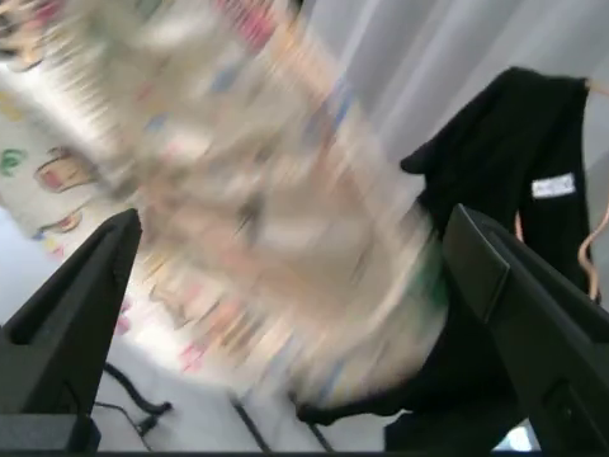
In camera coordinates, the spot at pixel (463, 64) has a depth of 1056 mm.
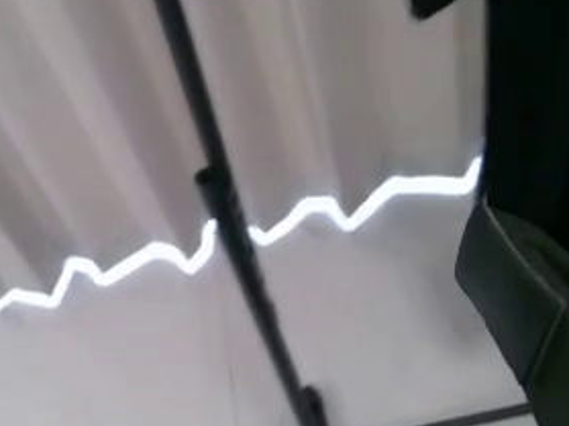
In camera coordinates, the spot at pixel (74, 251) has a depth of 1488 mm.
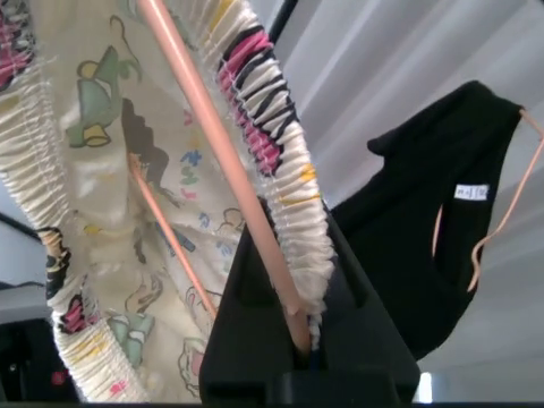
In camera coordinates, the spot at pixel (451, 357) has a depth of 1239 mm.
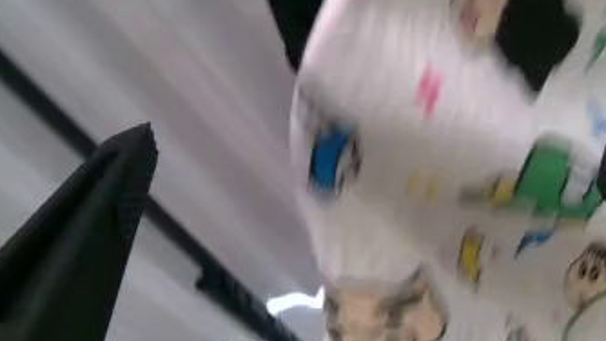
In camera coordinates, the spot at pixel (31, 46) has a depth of 1060 mm.
